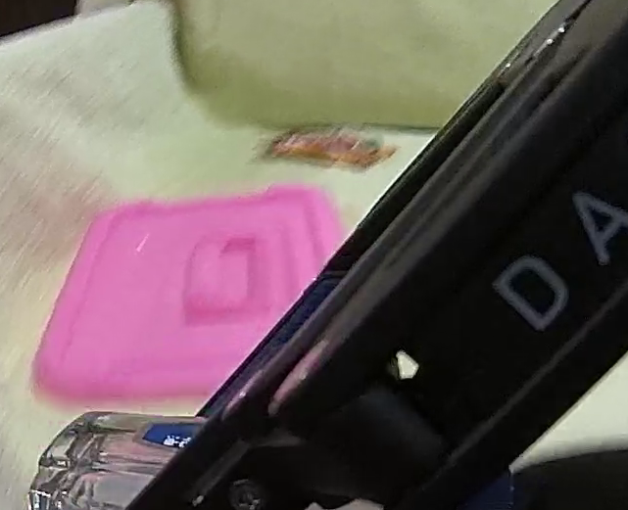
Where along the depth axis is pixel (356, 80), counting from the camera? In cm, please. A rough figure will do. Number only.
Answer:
81
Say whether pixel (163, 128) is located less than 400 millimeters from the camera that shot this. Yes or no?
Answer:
No.
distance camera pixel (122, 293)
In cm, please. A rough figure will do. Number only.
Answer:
43
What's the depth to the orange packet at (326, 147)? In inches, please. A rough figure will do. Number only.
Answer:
28
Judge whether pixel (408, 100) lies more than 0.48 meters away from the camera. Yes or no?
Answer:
Yes.
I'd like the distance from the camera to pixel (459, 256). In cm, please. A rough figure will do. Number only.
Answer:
7
